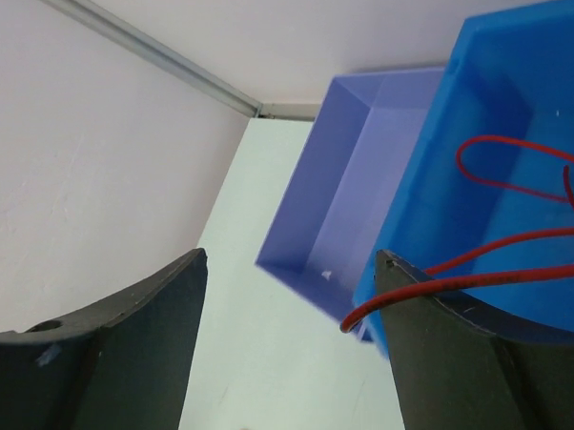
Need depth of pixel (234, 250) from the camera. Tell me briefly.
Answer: 582 mm.
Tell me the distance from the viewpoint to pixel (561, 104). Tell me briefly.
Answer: 265 mm or so.
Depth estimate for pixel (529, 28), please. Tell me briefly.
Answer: 211 mm.
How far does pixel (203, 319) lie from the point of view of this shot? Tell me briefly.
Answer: Depth: 588 mm.
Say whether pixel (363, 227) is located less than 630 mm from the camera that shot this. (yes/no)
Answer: Yes
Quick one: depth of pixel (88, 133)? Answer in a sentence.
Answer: I'd say 590 mm.
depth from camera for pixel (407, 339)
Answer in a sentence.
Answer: The camera is 106 mm from pixel (407, 339).
